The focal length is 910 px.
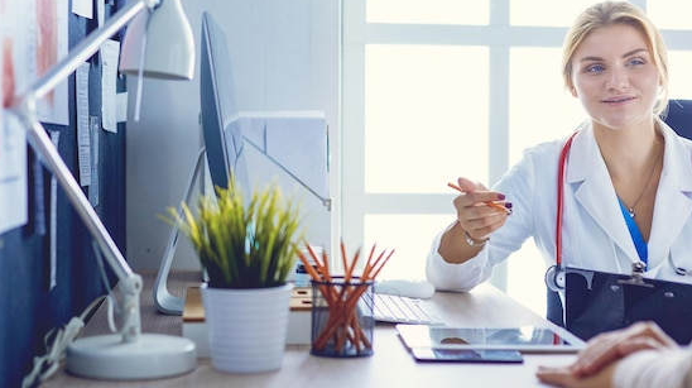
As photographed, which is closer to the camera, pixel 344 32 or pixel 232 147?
pixel 232 147

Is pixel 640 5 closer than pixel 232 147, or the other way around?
pixel 232 147

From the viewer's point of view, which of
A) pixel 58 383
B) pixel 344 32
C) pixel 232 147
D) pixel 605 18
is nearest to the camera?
pixel 58 383

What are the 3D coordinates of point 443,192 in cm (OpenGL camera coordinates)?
(28, 0, -259)

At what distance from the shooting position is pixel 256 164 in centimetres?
214

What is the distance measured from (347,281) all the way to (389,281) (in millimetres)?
564

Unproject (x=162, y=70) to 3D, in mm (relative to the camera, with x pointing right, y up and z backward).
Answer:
(-211, 142, -1048)

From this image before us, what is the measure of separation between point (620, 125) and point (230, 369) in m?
1.30

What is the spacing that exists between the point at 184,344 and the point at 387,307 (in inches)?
19.7

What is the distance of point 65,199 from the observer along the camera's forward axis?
50.6 inches

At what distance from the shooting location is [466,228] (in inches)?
68.8

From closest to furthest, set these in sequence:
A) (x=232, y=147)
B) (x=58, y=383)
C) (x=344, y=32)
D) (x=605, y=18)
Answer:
1. (x=58, y=383)
2. (x=232, y=147)
3. (x=605, y=18)
4. (x=344, y=32)

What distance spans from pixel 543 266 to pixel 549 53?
61cm

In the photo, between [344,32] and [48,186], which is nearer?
[48,186]

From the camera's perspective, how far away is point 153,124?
2300mm

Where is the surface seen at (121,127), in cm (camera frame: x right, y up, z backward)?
(-53, 16, -217)

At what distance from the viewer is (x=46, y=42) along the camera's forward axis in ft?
3.69

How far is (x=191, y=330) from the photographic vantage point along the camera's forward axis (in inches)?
43.3

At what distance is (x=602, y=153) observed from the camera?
2105 mm

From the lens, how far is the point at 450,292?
1.78 m

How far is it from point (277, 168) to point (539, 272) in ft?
3.08

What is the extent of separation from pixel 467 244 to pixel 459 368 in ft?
2.65

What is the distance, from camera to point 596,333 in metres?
1.63
